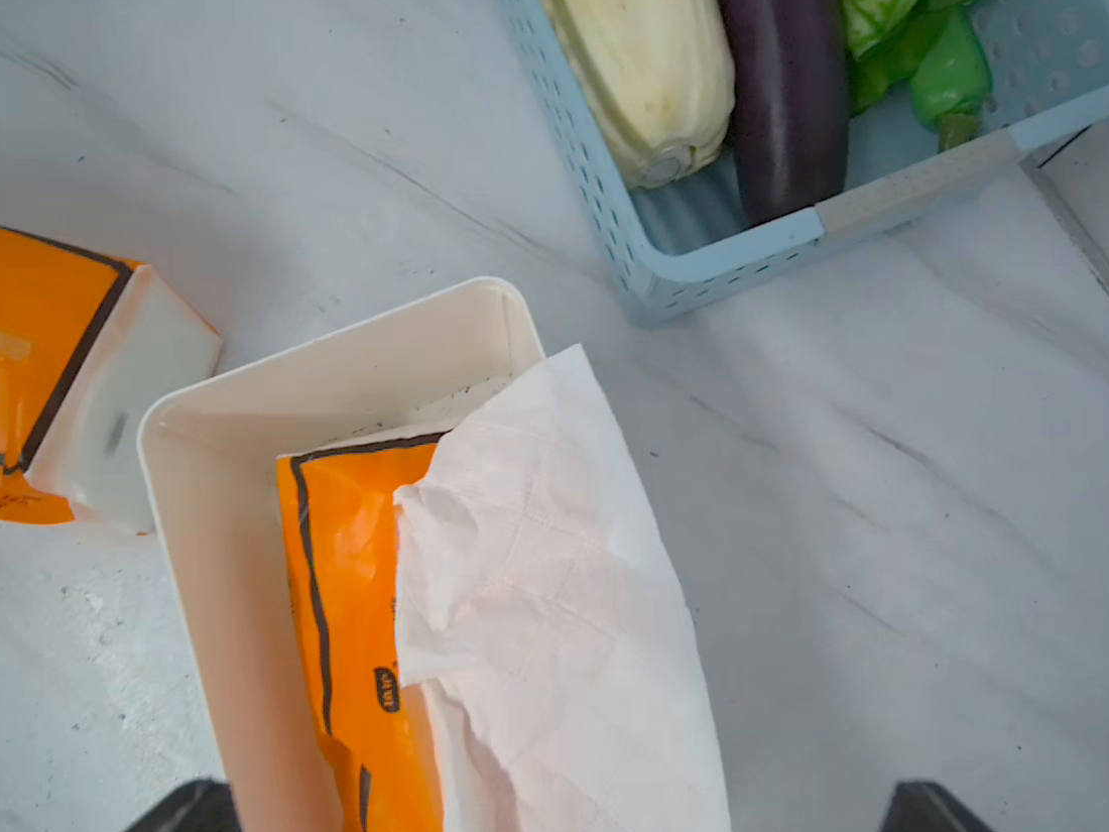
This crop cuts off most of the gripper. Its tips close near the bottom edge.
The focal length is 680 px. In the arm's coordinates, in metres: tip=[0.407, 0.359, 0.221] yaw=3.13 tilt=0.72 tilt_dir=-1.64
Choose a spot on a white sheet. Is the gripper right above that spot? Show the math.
White sheet: at (550, 624)
Where the gripper would land: (548, 717)
Gap right in the picture ≈ 0.001 m
Gap up in the picture ≈ 0.024 m
Picture right, in the arm's axes = (cos(yaw), sin(yaw)) = (cos(3.13), sin(3.13)) = (-1.000, 0.012)
Picture up, in the arm's axes = (-sin(yaw), cos(yaw)) = (-0.012, -1.000)
Move = gap right × picture right + gap up × picture up = 0.001 × (-1.000, 0.012) + 0.024 × (-0.012, -1.000) = (-0.001, -0.024) m
Target = tip + move = (0.407, 0.359) + (-0.001, -0.024) = (0.406, 0.335) m
Distance to move = √((-0.001)² + (-0.024)²) = 0.024 m
Lined up (within 0.02 m)? 0.024 ≥ 0.02, so no
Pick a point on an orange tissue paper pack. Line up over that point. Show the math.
Orange tissue paper pack: at (353, 645)
Where the gripper would land: (548, 717)
Gap right in the picture ≈ -0.061 m
Gap up in the picture ≈ 0.017 m
Picture right, in the arm's axes = (cos(yaw), sin(yaw)) = (cos(3.13), sin(3.13)) = (-1.000, 0.012)
Picture up, in the arm's axes = (-sin(yaw), cos(yaw)) = (-0.012, -1.000)
Move = gap right × picture right + gap up × picture up = -0.061 × (-1.000, 0.012) + 0.017 × (-0.012, -1.000) = (0.061, -0.018) m
Target = tip + move = (0.407, 0.359) + (0.061, -0.018) = (0.468, 0.341) m
Distance to move = √(0.061² + (-0.018)²) = 0.064 m
Lined up to begin with (within 0.02 m)? 0.064 ≥ 0.02, so no
